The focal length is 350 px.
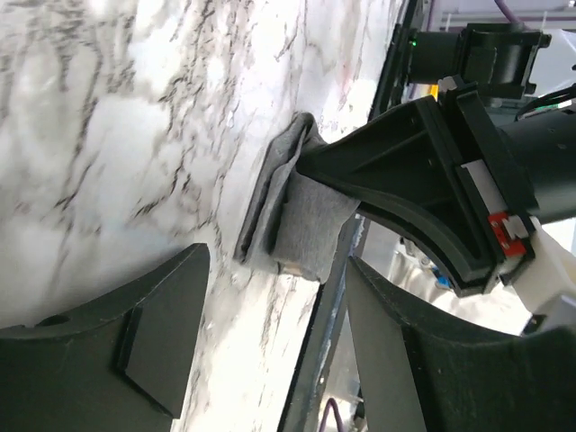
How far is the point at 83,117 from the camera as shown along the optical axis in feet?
0.318

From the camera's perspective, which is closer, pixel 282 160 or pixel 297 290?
pixel 282 160

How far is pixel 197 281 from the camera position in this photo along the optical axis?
0.451 ft

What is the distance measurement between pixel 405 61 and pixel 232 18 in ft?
1.142

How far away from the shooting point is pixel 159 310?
0.097 metres

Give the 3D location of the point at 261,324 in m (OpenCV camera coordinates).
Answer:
(-0.020, 0.071, 0.239)

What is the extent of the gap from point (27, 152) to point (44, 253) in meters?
0.027

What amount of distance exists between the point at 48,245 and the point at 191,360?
67mm

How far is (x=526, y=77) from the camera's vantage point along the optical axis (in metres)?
0.374

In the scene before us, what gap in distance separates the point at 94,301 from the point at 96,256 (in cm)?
2.8

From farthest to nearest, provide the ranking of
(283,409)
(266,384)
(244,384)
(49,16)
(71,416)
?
(283,409)
(266,384)
(244,384)
(49,16)
(71,416)

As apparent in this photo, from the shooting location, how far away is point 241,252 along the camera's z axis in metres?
0.193

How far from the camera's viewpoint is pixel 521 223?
14.7cm

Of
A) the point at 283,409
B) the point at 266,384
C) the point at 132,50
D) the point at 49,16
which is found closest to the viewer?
the point at 49,16

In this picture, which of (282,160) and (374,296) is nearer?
(374,296)

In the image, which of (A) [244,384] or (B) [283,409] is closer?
(A) [244,384]

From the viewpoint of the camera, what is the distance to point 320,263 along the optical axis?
0.644 feet

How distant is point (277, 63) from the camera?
184mm

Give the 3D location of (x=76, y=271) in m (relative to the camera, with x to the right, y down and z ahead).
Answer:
(-0.064, 0.015, 0.105)

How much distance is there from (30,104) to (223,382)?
17.6 centimetres

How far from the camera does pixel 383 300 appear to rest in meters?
0.098

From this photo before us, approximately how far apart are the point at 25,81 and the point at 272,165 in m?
0.131

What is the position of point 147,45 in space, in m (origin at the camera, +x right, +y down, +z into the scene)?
(-0.045, -0.055, 0.111)
